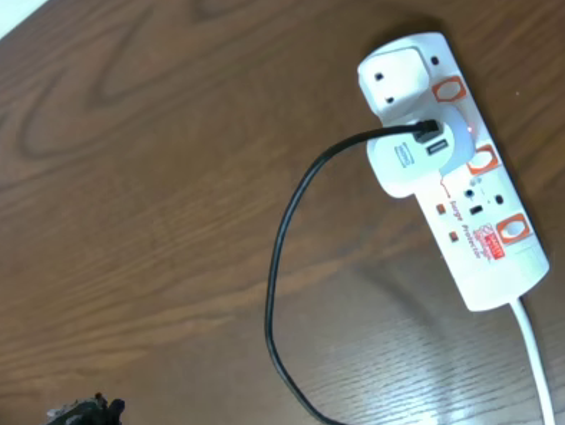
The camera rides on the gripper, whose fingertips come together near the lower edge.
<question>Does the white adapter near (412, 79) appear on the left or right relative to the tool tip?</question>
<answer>Right</answer>
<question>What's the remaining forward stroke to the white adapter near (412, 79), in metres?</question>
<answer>Approximately 0.279 metres</answer>
